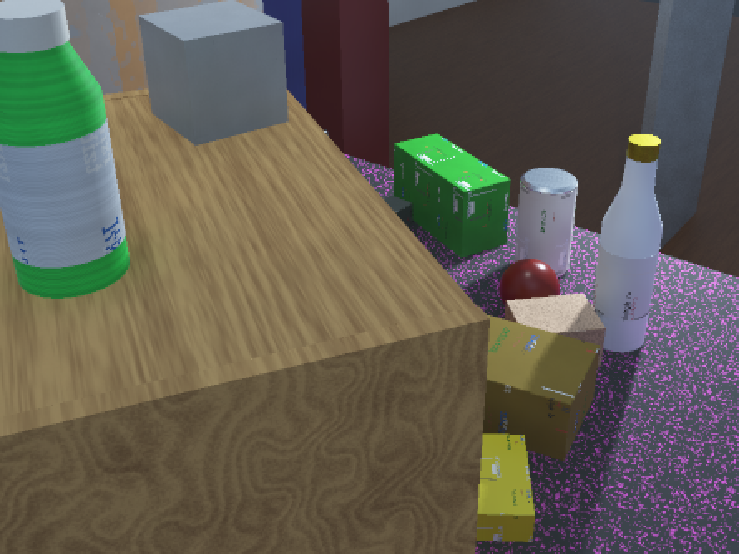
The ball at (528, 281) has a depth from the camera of 0.974 m.
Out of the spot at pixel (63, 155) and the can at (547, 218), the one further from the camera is the can at (547, 218).
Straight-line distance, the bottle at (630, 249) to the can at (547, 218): 0.155 m.
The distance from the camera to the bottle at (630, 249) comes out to 0.894 m.
